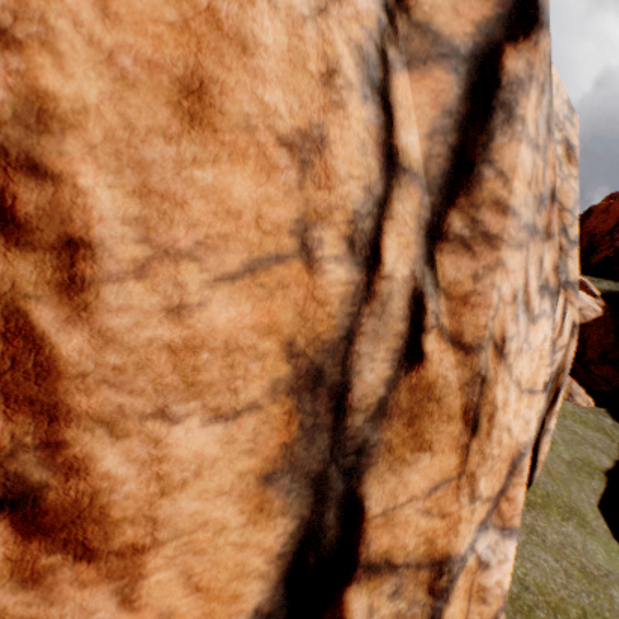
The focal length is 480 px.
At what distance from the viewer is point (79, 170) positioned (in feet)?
8.29

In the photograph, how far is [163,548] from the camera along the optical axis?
286 centimetres

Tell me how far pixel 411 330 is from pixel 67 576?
275cm

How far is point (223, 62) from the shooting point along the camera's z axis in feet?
9.28

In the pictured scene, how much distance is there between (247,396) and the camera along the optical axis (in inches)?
120

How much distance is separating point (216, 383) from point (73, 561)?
1.26 meters

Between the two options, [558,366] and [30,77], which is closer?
[30,77]

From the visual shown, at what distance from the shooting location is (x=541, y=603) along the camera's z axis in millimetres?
7244

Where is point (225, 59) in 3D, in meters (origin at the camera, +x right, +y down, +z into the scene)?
(-0.44, -1.32, 2.83)

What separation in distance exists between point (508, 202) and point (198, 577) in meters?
3.78

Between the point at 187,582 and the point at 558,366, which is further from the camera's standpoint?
the point at 558,366

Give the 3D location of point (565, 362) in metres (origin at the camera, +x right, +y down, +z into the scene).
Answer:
(3.53, 0.74, 6.41)

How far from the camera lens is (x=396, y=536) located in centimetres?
380

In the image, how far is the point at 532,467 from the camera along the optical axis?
21.5 feet

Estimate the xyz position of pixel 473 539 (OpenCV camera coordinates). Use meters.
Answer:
(1.64, 2.30, 4.46)

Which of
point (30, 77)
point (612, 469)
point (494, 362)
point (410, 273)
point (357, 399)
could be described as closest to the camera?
point (30, 77)

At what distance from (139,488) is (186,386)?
2.15 ft

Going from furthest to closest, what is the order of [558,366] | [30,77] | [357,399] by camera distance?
[558,366] > [357,399] > [30,77]

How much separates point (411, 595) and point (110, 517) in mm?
2752

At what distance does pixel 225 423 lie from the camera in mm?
2990

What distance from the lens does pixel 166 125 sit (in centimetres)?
271

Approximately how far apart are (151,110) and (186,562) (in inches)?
103

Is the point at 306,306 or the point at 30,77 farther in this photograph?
the point at 306,306
